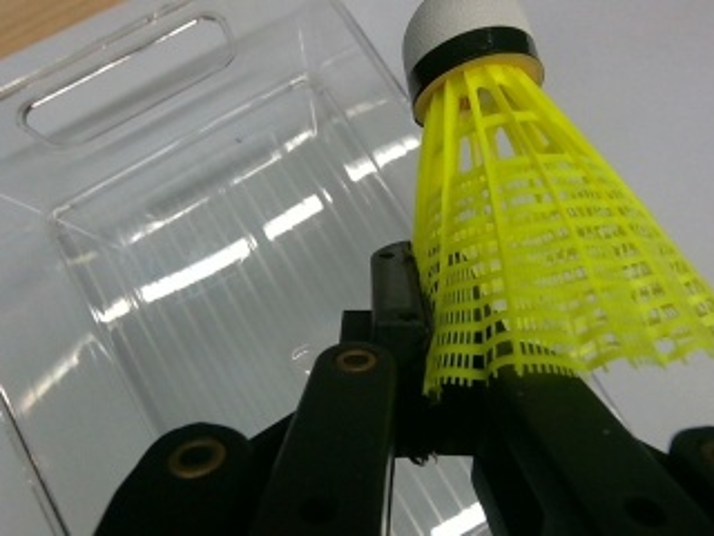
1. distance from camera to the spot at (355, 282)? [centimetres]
22.6
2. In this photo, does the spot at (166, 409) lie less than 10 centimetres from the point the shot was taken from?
no
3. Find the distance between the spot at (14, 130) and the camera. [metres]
0.241
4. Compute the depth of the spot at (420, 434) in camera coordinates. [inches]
3.2
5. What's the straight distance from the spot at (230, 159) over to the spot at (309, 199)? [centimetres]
4.4
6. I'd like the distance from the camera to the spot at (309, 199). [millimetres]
233
